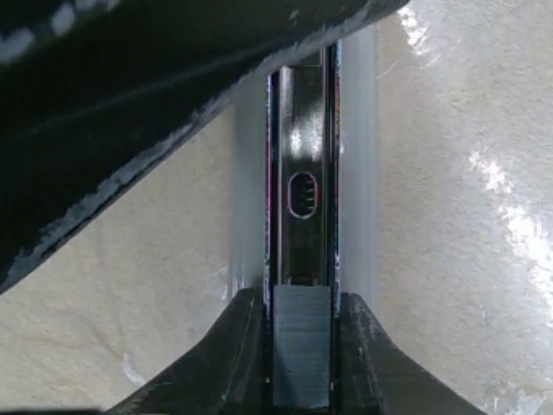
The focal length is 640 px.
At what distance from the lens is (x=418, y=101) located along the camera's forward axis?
0.157m

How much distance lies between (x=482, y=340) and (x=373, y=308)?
0.091 feet

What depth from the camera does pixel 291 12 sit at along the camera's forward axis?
7.9 centimetres

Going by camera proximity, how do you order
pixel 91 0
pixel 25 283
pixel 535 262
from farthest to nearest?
1. pixel 25 283
2. pixel 535 262
3. pixel 91 0

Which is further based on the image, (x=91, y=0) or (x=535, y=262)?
(x=535, y=262)

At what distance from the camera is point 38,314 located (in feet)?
0.576

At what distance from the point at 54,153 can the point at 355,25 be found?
0.045m

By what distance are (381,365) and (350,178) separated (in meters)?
0.072

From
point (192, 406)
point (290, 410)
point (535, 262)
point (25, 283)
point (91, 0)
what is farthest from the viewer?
point (25, 283)

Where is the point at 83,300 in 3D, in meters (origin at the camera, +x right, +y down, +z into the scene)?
(-0.051, 0.025, 0.173)

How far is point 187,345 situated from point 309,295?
4.8 centimetres

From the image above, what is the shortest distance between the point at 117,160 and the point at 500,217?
110mm

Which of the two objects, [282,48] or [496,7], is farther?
[496,7]

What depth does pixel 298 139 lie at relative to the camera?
136mm

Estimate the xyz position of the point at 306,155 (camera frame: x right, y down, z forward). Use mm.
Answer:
(6, -11, 136)

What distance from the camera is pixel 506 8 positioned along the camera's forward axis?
0.154m

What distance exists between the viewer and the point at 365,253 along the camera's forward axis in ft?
0.523

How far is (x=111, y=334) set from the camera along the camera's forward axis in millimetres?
172

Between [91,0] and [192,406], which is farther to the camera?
[192,406]

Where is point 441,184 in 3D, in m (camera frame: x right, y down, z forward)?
(0.041, -0.006, 0.156)

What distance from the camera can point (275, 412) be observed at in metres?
0.126

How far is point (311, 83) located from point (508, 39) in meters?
0.053

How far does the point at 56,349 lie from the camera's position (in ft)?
0.573
